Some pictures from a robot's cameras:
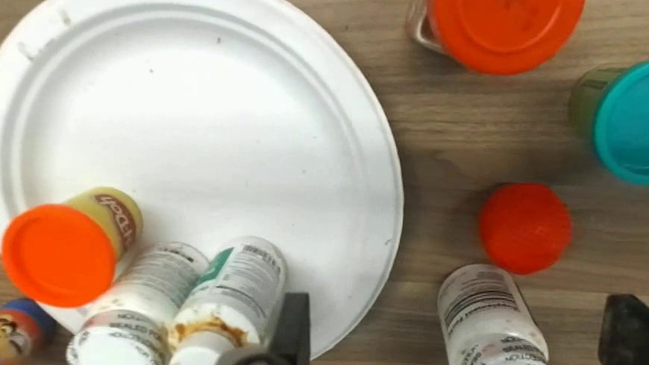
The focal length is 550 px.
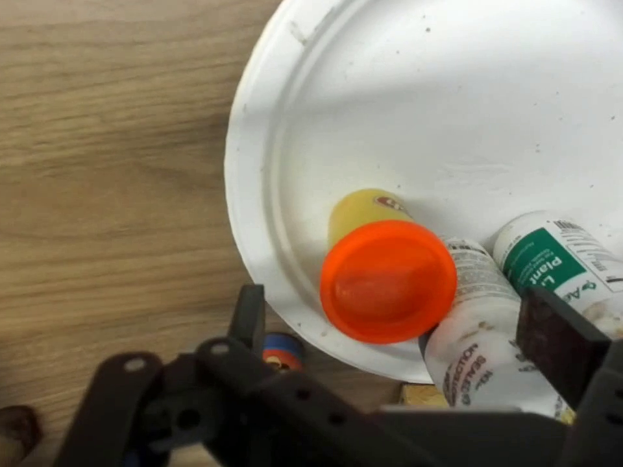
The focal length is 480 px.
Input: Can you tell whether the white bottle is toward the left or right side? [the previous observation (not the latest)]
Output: right
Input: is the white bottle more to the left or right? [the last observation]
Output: right
